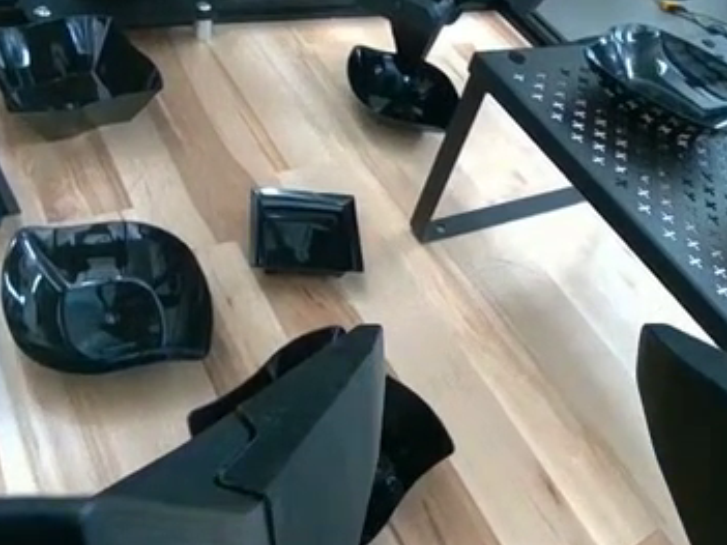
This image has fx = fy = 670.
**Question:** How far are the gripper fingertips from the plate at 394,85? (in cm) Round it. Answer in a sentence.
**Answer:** That's about 42 cm.

